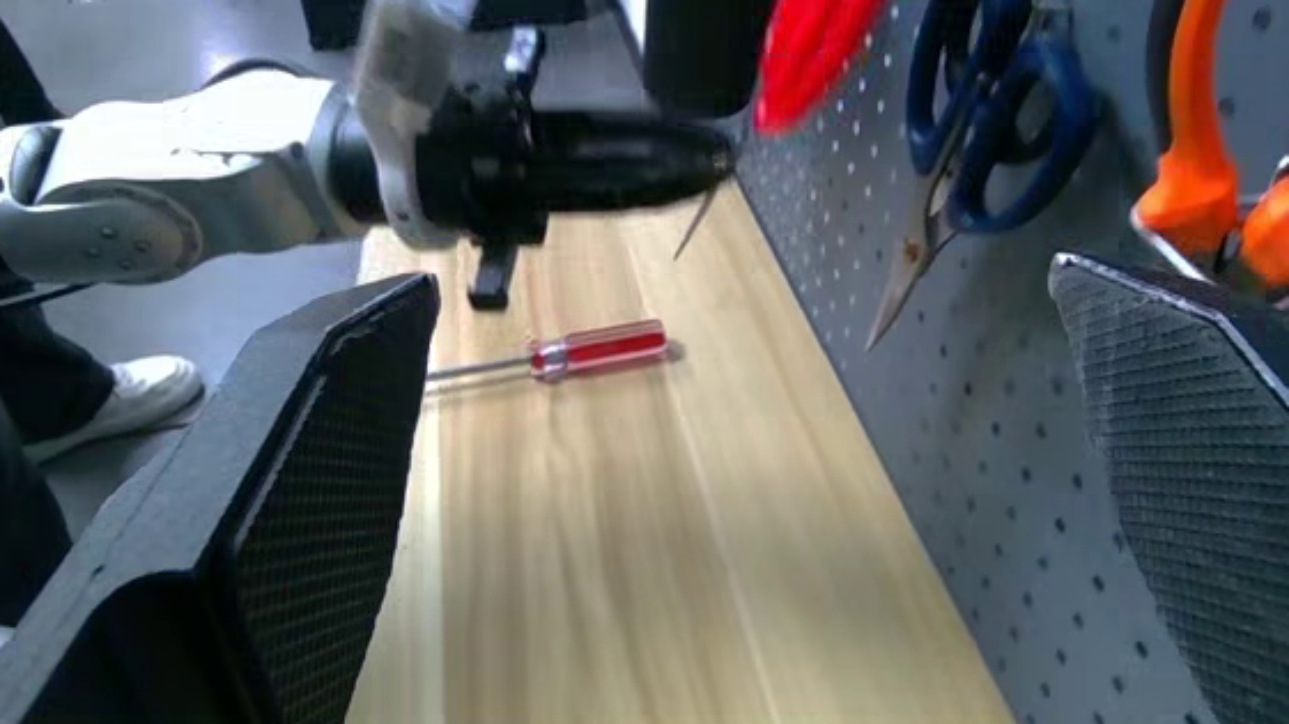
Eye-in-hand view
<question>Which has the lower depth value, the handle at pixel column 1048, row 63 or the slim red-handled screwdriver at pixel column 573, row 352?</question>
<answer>handle</answer>
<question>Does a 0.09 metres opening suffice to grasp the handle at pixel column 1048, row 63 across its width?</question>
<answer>Yep.</answer>
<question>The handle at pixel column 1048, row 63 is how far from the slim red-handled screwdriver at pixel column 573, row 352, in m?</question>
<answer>0.352</answer>
